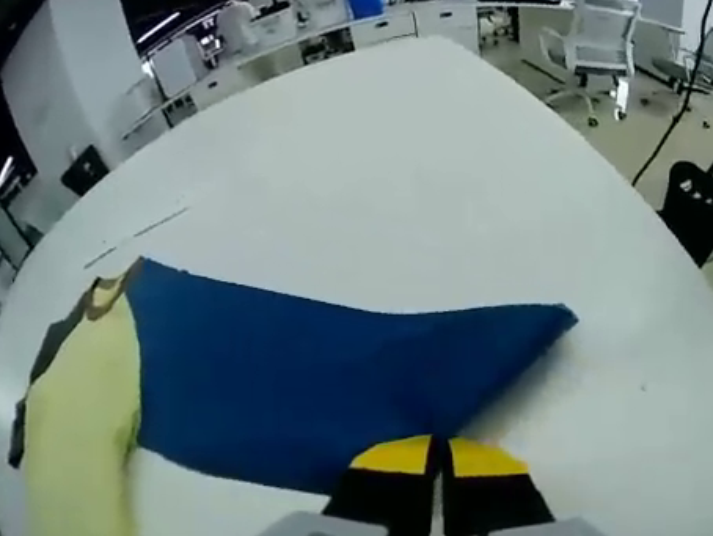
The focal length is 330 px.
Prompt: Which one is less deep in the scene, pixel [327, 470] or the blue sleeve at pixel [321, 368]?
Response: Depth-wise, of pixel [327, 470] and the blue sleeve at pixel [321, 368], the nearer is pixel [327, 470].

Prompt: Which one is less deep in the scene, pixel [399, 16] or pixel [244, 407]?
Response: Depth-wise, of pixel [399, 16] and pixel [244, 407], the nearer is pixel [244, 407].

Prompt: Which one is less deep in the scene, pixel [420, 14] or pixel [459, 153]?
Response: Depth-wise, of pixel [420, 14] and pixel [459, 153], the nearer is pixel [459, 153].

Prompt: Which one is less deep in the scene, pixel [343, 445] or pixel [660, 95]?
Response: Depth-wise, of pixel [343, 445] and pixel [660, 95], the nearer is pixel [343, 445].

